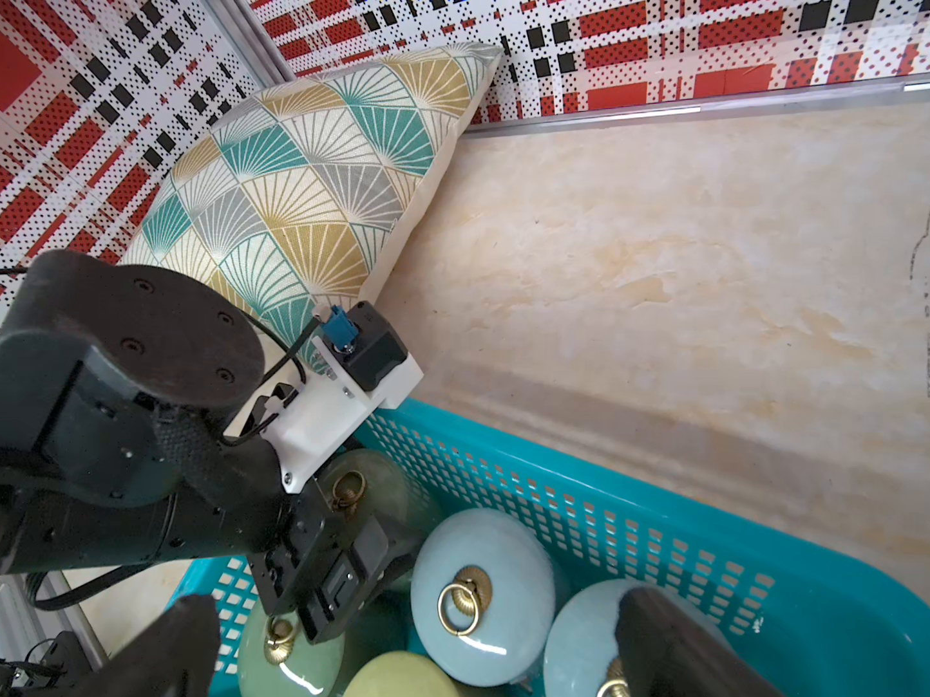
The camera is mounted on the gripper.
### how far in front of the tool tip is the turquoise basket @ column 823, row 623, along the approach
5.4 cm.

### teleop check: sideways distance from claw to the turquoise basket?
16.5 cm right.

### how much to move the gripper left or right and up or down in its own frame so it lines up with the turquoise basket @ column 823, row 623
16.5 cm right / 7.2 cm down.

